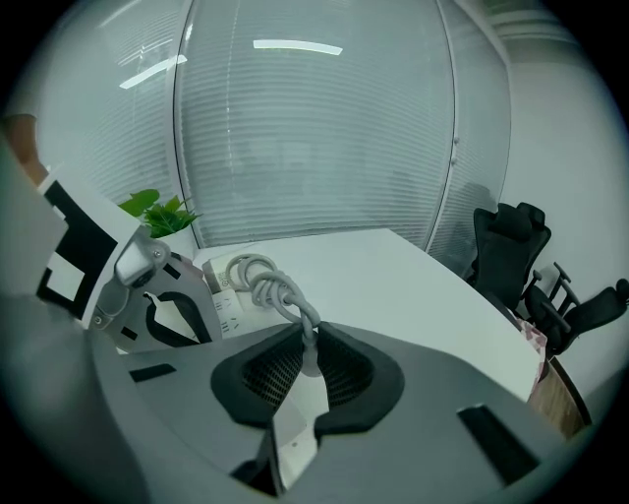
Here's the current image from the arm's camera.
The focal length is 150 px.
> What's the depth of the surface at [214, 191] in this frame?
39.1 centimetres.
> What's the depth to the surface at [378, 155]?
44.5 centimetres.
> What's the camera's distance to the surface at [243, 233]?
48.4 centimetres.
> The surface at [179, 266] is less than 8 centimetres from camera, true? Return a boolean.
False
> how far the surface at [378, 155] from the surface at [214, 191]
55.9 centimetres.
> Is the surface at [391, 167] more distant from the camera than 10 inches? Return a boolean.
True
